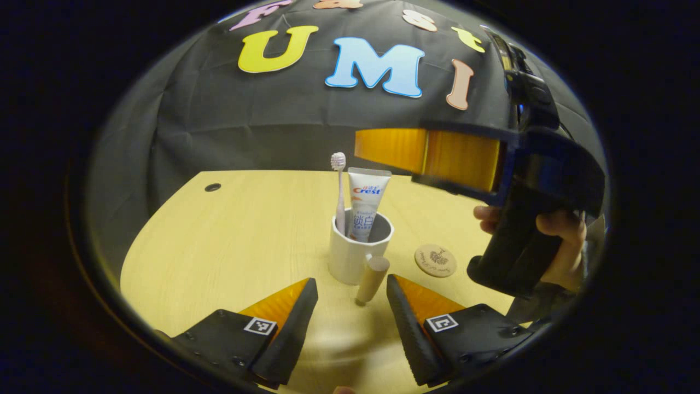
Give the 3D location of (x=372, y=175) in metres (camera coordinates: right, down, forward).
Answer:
(0.029, -0.040, 0.226)

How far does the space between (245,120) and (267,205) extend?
1.451 ft

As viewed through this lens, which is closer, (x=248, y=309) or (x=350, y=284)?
(x=248, y=309)

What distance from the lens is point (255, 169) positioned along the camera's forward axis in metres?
0.660

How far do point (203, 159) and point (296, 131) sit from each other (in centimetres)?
47.9

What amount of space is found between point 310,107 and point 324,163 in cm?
27.0

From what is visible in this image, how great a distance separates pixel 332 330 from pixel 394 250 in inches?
8.99

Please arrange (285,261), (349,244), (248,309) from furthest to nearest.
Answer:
1. (285,261)
2. (349,244)
3. (248,309)

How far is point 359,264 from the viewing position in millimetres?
236

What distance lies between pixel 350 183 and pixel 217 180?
0.578 meters

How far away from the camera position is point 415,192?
0.652 meters

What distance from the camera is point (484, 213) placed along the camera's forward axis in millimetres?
138

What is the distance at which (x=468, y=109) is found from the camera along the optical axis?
54.5 cm

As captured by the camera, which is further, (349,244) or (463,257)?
(463,257)

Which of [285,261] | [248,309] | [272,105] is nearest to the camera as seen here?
[248,309]

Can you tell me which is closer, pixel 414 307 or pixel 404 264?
pixel 414 307

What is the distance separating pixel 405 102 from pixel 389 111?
95 millimetres

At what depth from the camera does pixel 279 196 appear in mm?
477

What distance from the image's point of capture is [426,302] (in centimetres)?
9.2

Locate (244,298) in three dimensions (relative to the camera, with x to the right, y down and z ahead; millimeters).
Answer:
(-164, 170, 197)

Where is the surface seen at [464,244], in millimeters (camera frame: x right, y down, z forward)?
(315, 132, 395)

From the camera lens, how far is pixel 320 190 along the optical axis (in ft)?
1.791

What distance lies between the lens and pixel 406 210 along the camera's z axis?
0.516 m
